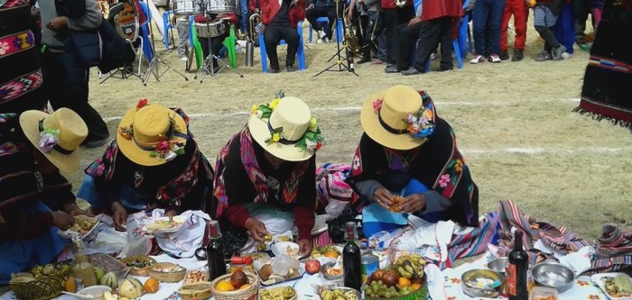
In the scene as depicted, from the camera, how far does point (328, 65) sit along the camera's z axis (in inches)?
501

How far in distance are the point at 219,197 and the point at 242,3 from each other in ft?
40.3

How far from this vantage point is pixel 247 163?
14.8 feet

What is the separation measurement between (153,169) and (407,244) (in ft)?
6.24

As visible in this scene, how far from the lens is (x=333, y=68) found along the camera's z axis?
40.1 ft

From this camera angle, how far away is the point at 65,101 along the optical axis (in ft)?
24.2

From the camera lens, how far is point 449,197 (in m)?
4.48

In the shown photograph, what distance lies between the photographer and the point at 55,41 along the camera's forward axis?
709 centimetres

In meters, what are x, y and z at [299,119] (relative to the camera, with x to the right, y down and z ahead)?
(-0.10, -0.19, 4.16)

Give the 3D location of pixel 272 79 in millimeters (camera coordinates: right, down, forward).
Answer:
(-753, -1213, 11695)

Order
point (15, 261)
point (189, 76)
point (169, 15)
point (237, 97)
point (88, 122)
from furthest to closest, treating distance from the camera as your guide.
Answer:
1. point (169, 15)
2. point (189, 76)
3. point (237, 97)
4. point (88, 122)
5. point (15, 261)

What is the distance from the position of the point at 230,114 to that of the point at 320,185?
4.02 metres

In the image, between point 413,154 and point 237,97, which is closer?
point 413,154

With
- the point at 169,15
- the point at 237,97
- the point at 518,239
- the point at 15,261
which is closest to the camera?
the point at 518,239

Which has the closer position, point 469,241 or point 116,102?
point 469,241

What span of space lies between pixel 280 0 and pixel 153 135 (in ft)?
26.0

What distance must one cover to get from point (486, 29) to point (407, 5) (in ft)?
4.81

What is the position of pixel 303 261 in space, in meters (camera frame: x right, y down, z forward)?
(-0.08, 0.74, 4.54)

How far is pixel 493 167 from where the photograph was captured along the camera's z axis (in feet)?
20.3

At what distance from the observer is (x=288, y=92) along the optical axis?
10.5m

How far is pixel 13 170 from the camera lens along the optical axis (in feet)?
14.1

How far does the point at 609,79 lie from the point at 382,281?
1643mm

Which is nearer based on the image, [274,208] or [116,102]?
[274,208]
